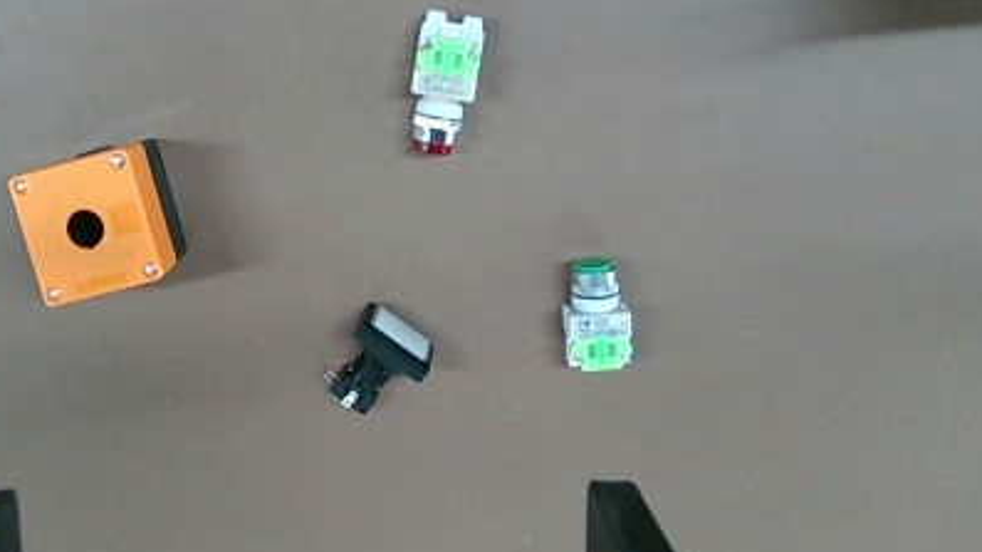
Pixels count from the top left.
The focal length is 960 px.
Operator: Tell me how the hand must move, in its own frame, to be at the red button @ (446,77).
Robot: right: 5.3 centimetres, up: 6.6 centimetres, forward: 39.5 centimetres
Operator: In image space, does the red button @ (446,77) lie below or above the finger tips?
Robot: above
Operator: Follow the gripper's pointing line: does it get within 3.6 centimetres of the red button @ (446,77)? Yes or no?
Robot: no
